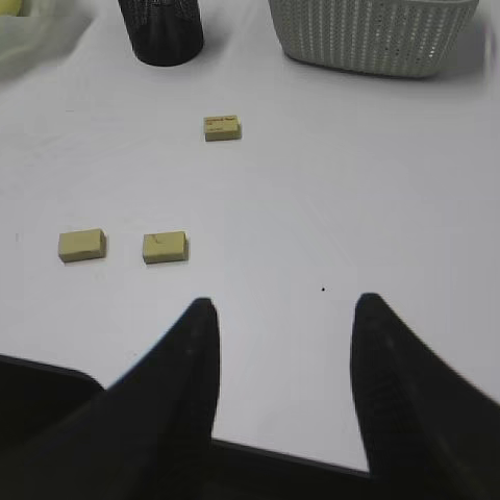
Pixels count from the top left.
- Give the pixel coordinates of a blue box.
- I can't see the blue box here.
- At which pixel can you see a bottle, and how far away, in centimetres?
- I can't answer that: there isn't a bottle in the photo.
- Locate any erasers with one point.
- <83, 245>
